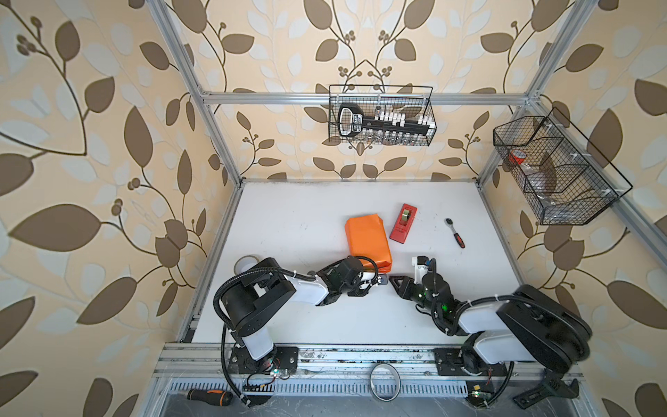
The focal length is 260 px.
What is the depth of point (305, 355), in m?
0.769
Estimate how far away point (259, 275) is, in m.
0.500
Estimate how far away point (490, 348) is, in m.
0.597
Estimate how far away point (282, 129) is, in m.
1.048
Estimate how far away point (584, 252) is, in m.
0.738
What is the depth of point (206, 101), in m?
0.934
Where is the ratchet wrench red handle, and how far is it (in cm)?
(449, 221), 106.1 cm
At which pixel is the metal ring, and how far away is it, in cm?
(385, 379), 72.9 cm
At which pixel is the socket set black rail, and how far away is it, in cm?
(385, 127), 86.0 cm
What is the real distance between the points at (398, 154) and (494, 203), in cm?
50.8
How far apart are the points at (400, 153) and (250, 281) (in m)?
0.869
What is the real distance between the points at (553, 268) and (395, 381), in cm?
63.0
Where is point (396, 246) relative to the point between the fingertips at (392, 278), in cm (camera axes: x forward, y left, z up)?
12.5, -3.9, 8.9
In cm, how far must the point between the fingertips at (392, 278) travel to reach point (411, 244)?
18.4
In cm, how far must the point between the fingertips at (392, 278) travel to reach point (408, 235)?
22.0
